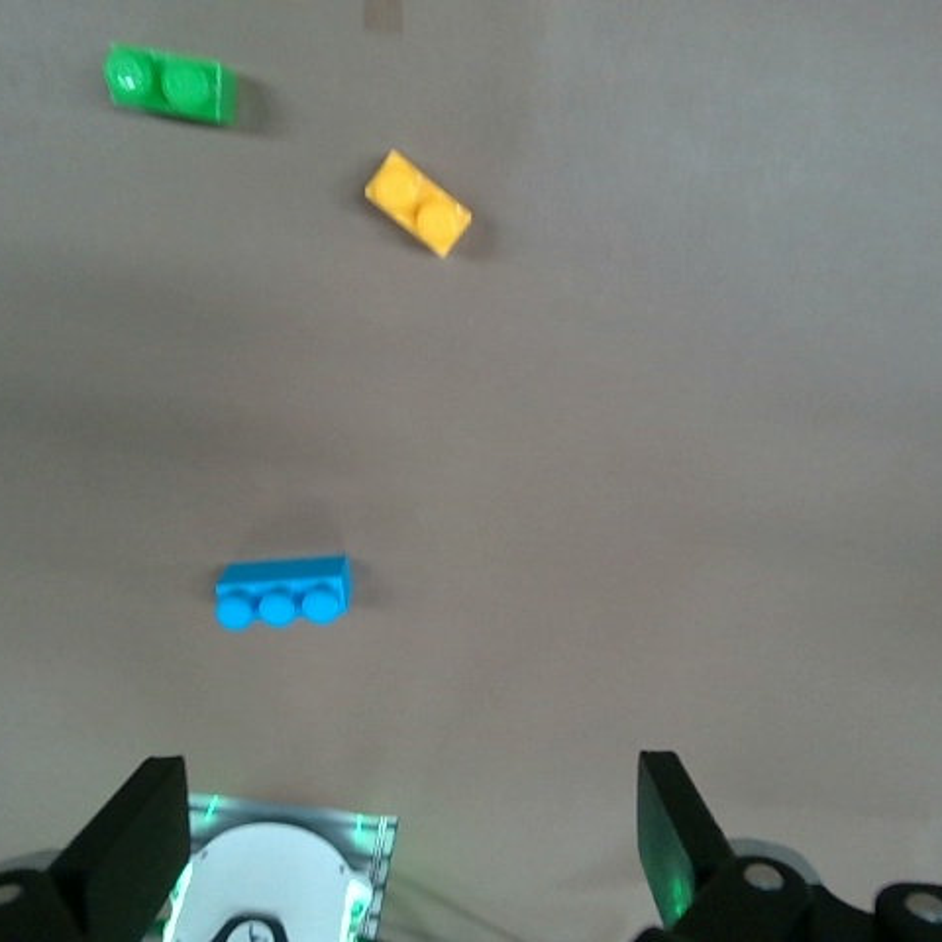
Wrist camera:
how wide would u say the yellow block is
Write numbers in words.

thirty-four millimetres

How big is the yellow block along its longest side? Write numbers in words.

sixty-one millimetres

